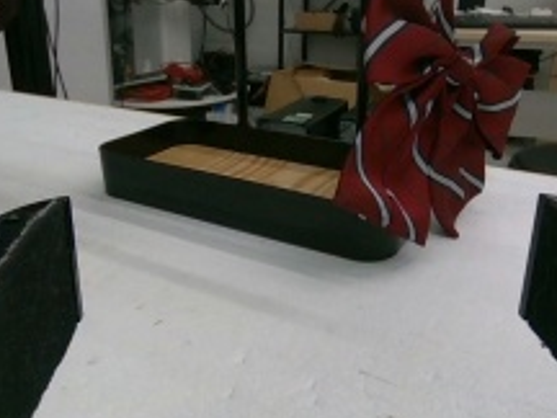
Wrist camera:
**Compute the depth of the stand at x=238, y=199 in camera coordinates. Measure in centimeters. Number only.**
30.4

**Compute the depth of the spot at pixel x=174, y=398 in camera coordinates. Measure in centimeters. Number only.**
18.9

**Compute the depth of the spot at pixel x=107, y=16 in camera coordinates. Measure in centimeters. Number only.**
250.7

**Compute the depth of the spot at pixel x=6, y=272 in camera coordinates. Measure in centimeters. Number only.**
7.5

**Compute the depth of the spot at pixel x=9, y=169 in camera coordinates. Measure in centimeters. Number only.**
40.0

